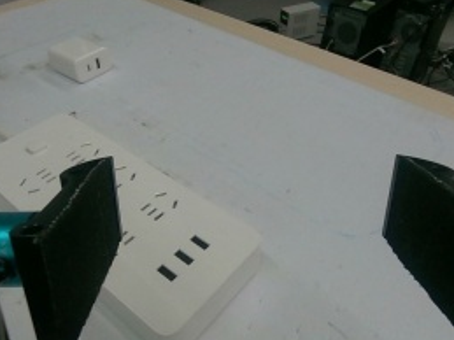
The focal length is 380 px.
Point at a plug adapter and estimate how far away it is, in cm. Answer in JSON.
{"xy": [79, 58], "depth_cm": 40.1}
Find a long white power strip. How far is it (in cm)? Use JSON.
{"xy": [183, 269], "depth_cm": 21.8}
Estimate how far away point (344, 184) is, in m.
0.31
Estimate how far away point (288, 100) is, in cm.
39.3
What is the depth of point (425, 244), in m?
0.09
